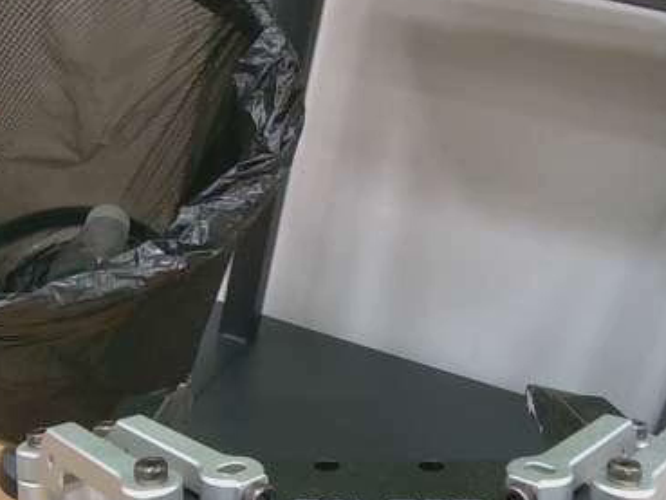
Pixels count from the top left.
The camera is separated from the surface at [526, 358] by 922 mm.
The surface at [360, 4] has a depth from the camera of 874 mm.
The z-distance from the camera to the surface at [656, 152] is 821 mm.
Between the surface at [529, 148] and the surface at [148, 147], the one that comes first in depth is the surface at [148, 147].
The surface at [506, 18] sits 830 mm from the camera.
